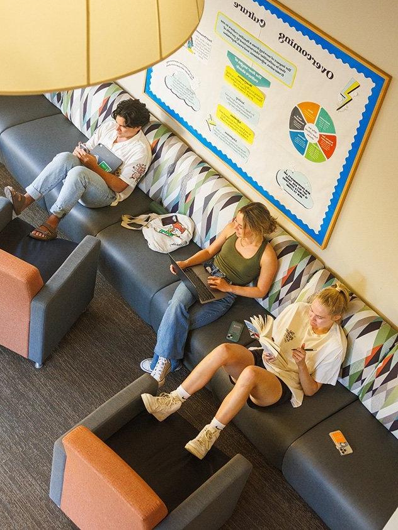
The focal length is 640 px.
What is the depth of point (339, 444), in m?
3.295
